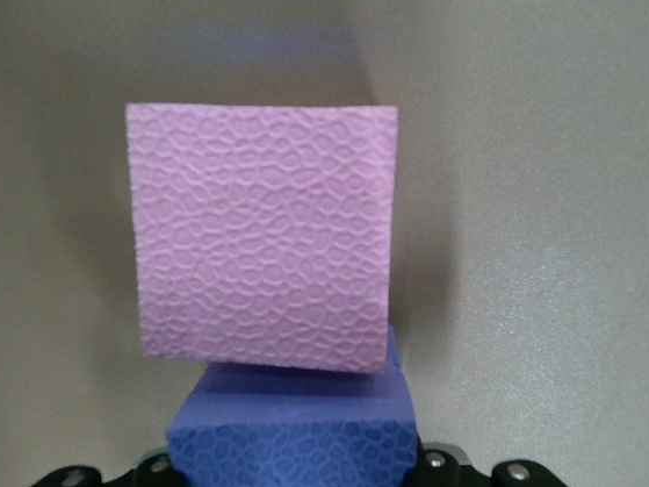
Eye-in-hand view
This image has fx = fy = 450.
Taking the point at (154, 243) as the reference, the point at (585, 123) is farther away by 3.6 cm.
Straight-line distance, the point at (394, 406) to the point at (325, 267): 3.9 cm.
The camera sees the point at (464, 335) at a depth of 16.2 cm.
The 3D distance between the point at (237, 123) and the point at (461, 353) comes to 11.6 cm.
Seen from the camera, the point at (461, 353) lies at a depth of 16.3 cm.
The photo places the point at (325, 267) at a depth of 10.1 cm.
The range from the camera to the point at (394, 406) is 10.9 cm.
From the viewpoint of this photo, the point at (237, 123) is 9.9 cm away.
